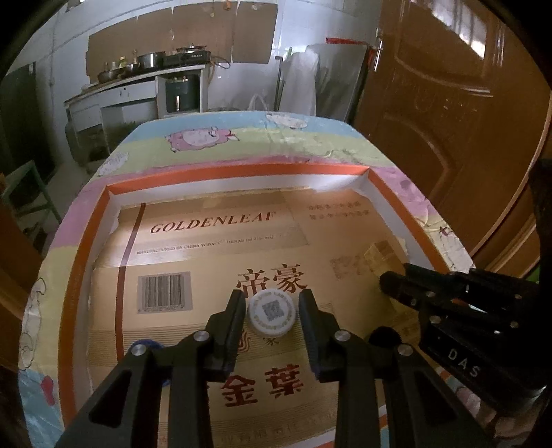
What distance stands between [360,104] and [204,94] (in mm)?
1061

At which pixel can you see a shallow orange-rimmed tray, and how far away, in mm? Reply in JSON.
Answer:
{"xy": [238, 172], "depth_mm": 198}

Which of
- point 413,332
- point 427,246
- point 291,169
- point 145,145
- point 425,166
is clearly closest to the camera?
point 413,332

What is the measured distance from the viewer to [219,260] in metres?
0.15

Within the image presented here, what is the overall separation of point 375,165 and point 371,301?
0.878 ft

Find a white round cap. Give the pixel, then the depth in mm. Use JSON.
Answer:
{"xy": [271, 313], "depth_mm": 120}

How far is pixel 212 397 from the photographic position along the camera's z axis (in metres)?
0.10

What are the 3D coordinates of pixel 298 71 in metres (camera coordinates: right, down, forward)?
(0.148, -1.010, 0.962)

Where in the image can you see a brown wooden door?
[448, 120]

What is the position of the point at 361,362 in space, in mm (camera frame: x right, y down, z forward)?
(32, 44, 62)

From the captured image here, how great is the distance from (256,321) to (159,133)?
1.289 feet

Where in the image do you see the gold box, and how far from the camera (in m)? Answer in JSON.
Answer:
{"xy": [385, 257], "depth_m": 0.153}

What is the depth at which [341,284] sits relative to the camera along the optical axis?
15.3cm

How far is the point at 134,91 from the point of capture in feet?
3.10

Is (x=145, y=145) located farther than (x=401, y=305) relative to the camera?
Yes

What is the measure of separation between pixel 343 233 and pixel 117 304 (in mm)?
197

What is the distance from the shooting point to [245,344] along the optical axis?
0.390 feet

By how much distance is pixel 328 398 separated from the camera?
101 millimetres

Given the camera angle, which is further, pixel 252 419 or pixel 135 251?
pixel 135 251

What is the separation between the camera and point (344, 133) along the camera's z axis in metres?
0.41

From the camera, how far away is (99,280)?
123mm
